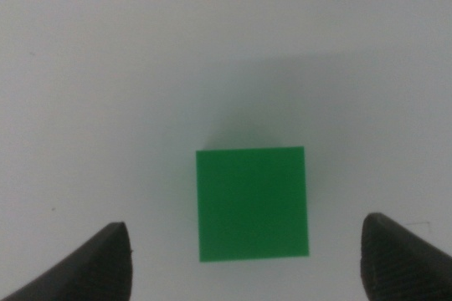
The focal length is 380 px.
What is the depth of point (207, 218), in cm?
16.8
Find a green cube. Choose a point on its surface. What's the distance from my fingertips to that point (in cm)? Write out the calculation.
Where the fingertips would meet: pixel (250, 249), depth ≈ 11.9 cm
Green cube: pixel (251, 191), depth ≈ 17.0 cm
Ahead = object depth − fingertip depth = 17.0 − 11.9 = 5.1 cm
Right of the fingertips ≈ 0.2 cm
Down from the fingertips ≈ -1.3 cm
Distance = √(ahead² + right² + down²) = √(5.1² + 0.2² + (-1.3)²) = 5.3 cm
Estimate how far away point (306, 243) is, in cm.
17.3
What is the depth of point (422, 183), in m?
0.226
